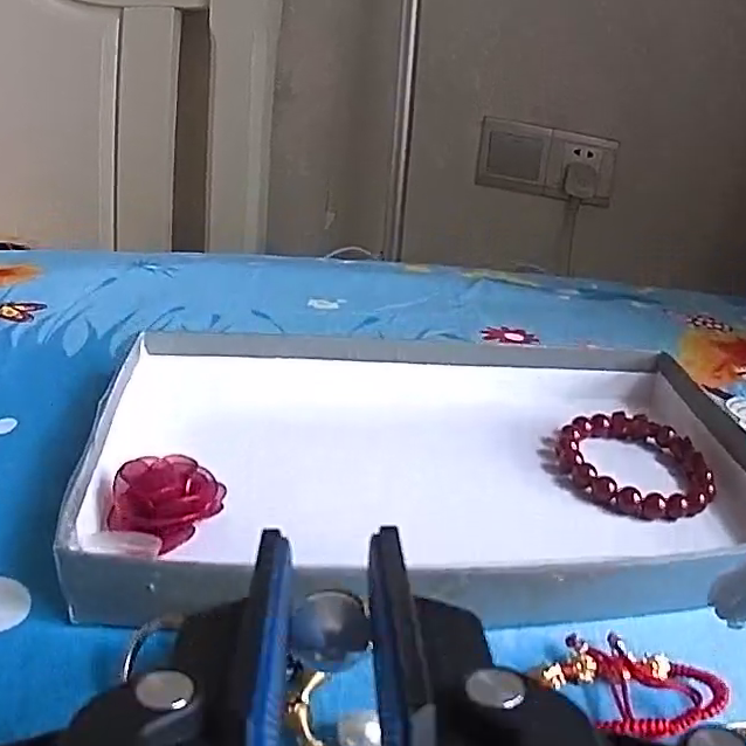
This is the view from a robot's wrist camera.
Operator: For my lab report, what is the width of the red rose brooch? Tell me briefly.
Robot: Somewhere near 36 mm.
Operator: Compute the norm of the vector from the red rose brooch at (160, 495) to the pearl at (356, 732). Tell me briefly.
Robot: Looks like 113 mm.
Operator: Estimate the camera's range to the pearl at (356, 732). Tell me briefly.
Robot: Estimated at 185 mm.
